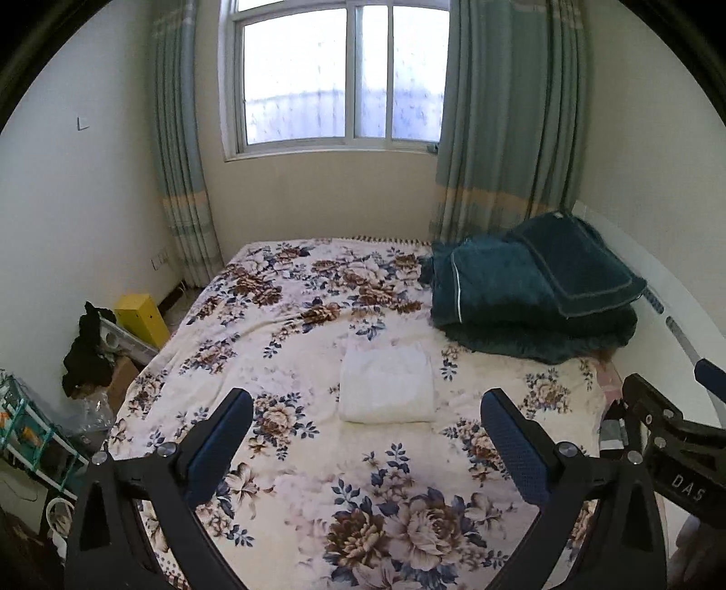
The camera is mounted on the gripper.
Could you tell me the width of the white garment at (x=385, y=384) (centimetres)? Return JSON.
Answer:
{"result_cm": 25.6}
From the white garment at (x=385, y=384), how far is the floral bedspread at (x=291, y=345) (centimetres)? Return JSON.
Answer:
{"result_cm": 35.4}
What is the distance between the yellow box at (x=141, y=320) and the curtain at (x=503, y=118), measured point to point (centimetres)? Return JSON.
Answer:
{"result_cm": 232.8}
